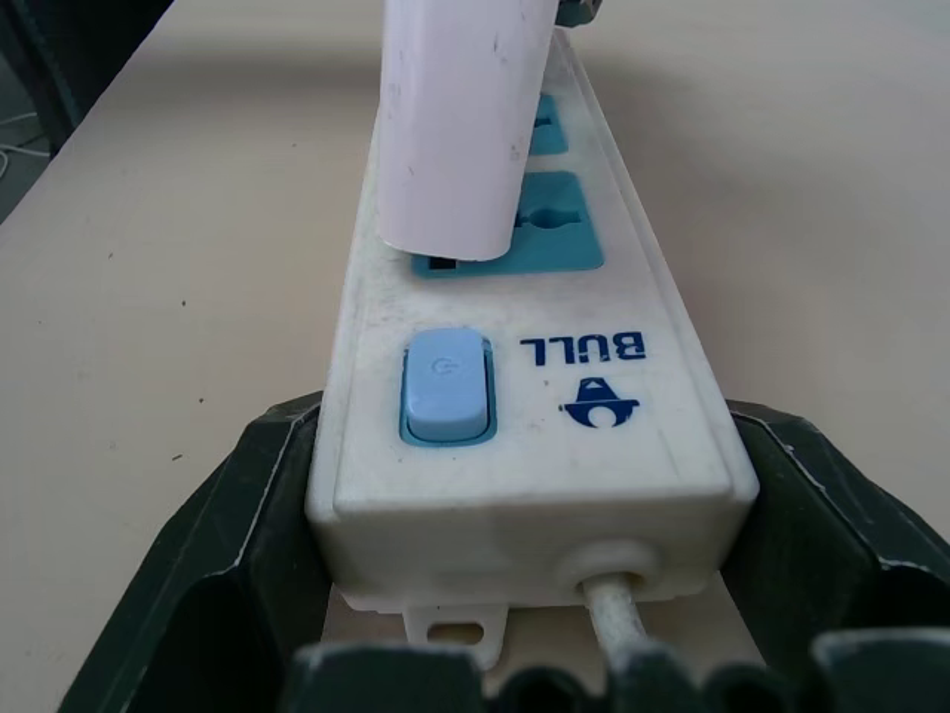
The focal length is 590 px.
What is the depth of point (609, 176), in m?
0.117
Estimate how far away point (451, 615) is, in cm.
8.6
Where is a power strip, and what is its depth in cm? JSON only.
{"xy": [609, 467], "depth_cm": 7.0}
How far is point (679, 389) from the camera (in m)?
0.077
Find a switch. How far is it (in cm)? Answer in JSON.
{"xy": [447, 379], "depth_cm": 7.7}
